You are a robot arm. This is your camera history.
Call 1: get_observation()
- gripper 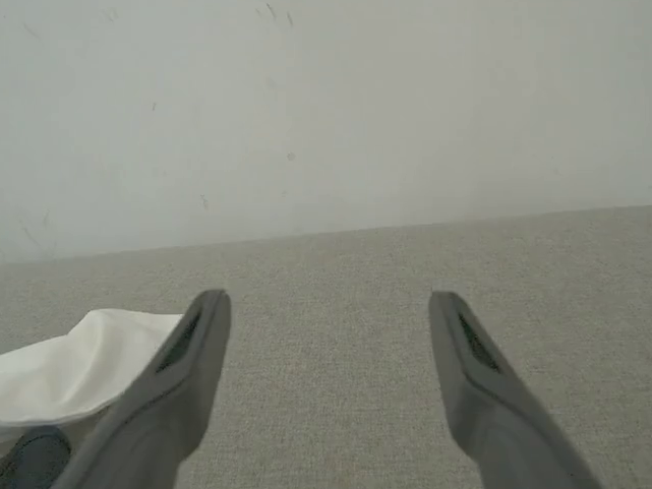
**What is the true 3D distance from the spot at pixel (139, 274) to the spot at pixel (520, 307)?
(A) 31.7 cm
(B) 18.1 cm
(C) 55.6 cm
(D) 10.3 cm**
A

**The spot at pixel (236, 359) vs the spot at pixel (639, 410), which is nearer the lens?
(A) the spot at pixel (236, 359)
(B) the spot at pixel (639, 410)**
B

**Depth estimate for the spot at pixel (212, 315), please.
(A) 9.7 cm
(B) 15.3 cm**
A

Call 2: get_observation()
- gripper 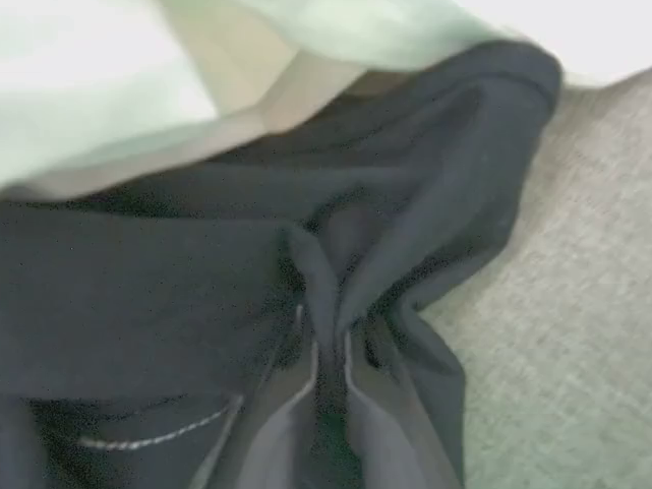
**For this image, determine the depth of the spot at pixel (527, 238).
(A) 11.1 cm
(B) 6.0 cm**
A

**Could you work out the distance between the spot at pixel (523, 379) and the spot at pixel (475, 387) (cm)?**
1.0 cm.

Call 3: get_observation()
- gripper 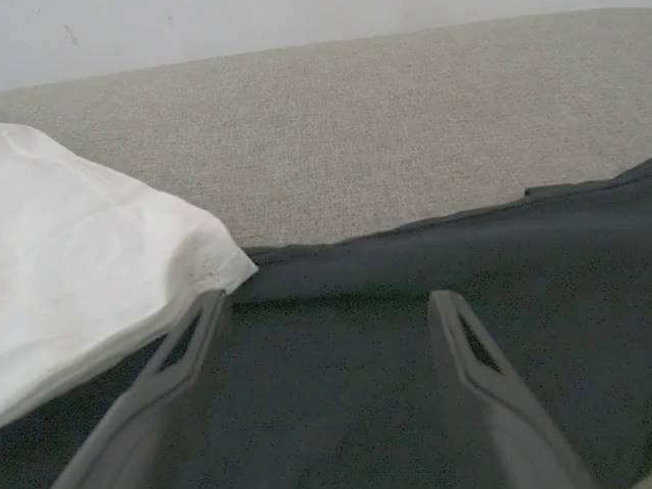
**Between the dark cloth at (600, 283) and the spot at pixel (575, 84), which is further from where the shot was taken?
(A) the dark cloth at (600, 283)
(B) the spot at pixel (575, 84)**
B

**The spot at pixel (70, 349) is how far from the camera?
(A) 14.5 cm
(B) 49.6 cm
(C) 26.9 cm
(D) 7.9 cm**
A

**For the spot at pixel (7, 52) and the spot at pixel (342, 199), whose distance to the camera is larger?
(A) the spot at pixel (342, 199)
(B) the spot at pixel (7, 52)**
B

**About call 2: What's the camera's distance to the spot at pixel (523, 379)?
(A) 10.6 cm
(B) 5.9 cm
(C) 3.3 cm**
A

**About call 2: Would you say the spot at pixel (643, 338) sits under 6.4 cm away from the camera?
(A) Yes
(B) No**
B

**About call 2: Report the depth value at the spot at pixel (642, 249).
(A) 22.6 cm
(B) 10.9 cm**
B

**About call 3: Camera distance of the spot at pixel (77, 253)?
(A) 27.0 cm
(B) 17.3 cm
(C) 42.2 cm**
B

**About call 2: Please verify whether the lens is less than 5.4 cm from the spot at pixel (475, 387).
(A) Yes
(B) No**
B

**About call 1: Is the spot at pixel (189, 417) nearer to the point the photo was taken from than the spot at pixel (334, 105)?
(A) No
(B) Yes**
B

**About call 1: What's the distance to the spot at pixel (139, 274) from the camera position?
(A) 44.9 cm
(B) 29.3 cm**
A

